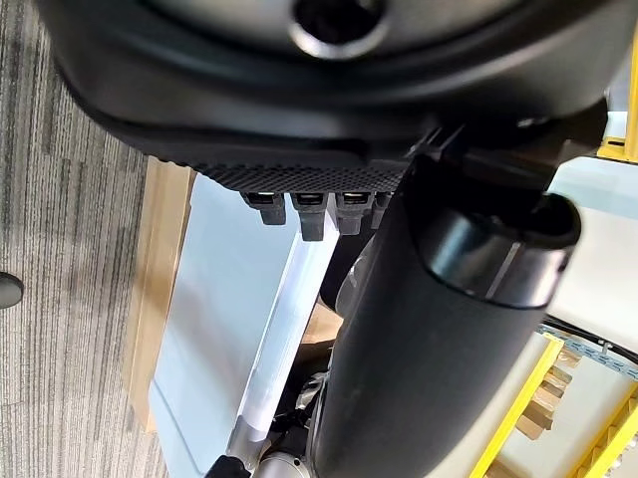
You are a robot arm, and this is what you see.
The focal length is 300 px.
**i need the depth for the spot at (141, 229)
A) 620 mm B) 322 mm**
A

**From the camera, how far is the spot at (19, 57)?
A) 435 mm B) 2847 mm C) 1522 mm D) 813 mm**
A

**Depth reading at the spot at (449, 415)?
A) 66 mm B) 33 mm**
A

